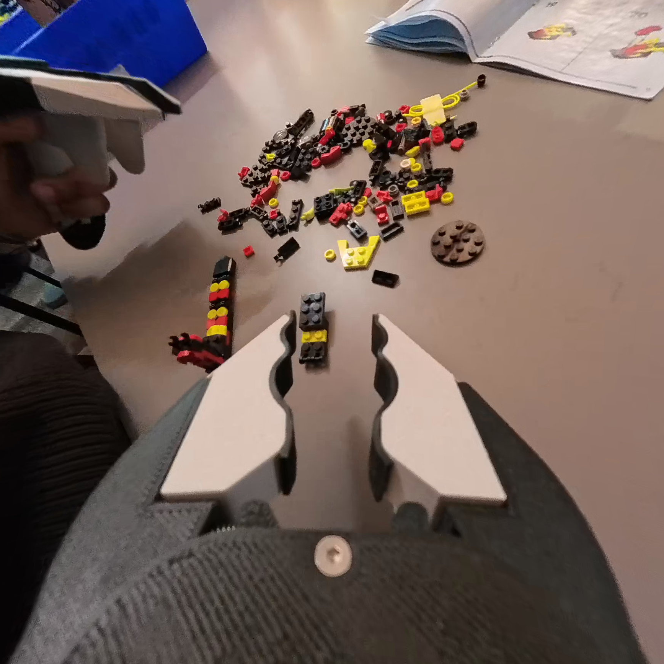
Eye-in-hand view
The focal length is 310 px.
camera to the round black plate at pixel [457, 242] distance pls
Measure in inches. 8 in.
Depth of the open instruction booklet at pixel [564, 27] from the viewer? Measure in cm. 25 cm.
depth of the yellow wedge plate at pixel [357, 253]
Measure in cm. 22 cm.
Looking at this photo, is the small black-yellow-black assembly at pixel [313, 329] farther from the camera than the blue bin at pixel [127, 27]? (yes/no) No.
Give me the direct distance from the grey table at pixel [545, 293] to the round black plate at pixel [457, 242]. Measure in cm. 6 cm.
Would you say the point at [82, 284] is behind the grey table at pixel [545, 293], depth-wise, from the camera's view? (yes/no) Yes.
